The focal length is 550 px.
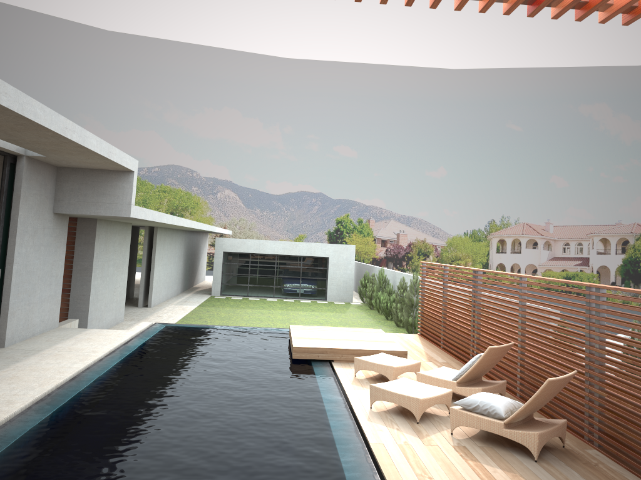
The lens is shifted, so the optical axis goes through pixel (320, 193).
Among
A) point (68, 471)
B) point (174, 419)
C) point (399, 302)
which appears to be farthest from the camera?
point (399, 302)

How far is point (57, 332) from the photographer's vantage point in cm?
1096

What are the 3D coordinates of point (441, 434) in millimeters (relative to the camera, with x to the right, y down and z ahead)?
(1338, 2660, 6110)

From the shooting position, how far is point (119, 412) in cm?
626

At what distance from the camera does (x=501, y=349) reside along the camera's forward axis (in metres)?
7.32

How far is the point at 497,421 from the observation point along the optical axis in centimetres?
574

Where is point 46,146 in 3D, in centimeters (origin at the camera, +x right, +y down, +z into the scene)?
(-418, -72, 842)

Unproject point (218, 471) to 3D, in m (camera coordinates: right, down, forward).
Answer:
(-0.89, 2.43, 4.83)

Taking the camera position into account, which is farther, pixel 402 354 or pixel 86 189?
pixel 86 189

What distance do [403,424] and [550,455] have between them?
1.57 m

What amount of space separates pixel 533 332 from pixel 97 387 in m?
5.87

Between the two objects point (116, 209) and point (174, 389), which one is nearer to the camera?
point (174, 389)

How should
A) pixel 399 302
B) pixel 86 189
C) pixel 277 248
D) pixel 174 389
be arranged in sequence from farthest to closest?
1. pixel 277 248
2. pixel 399 302
3. pixel 86 189
4. pixel 174 389

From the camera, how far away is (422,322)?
12.9 metres

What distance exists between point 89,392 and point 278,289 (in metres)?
20.0

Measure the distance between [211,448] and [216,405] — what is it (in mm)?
1398

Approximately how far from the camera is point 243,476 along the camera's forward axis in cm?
475

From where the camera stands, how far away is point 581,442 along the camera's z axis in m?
6.10

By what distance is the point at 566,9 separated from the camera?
7.83 feet

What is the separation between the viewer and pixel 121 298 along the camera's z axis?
637 inches

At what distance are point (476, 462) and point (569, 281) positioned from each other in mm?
2483

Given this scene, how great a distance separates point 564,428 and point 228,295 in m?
22.0

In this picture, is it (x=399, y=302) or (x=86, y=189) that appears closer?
(x=86, y=189)
